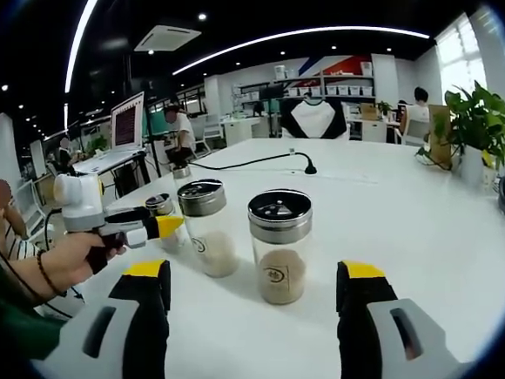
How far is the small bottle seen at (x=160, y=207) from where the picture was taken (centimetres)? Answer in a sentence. As far as I can tell, the small bottle seen at (x=160, y=207) is 24.7 cm from the camera.
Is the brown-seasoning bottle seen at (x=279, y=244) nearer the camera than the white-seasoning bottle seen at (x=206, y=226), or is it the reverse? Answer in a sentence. Of the brown-seasoning bottle seen at (x=279, y=244) and the white-seasoning bottle seen at (x=206, y=226), the one in front from the camera's view is the brown-seasoning bottle.
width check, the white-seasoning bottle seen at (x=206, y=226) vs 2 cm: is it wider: yes
